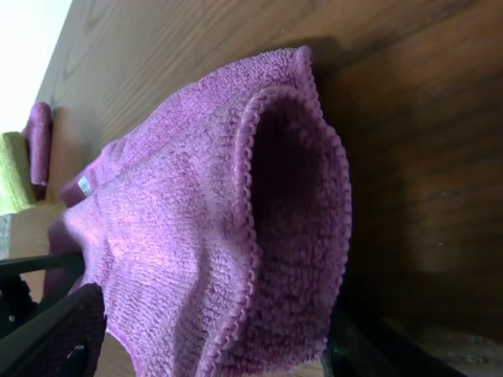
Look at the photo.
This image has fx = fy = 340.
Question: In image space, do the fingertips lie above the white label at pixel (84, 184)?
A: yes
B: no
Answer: B: no

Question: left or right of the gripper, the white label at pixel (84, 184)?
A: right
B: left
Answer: B: left

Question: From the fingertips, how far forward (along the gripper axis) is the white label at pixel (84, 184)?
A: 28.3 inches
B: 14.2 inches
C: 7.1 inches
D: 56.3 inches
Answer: C: 7.1 inches

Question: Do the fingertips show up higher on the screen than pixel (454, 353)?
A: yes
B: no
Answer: A: yes

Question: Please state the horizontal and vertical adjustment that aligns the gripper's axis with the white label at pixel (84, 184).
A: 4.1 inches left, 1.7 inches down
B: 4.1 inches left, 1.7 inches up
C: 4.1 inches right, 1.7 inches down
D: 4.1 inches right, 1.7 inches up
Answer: A: 4.1 inches left, 1.7 inches down

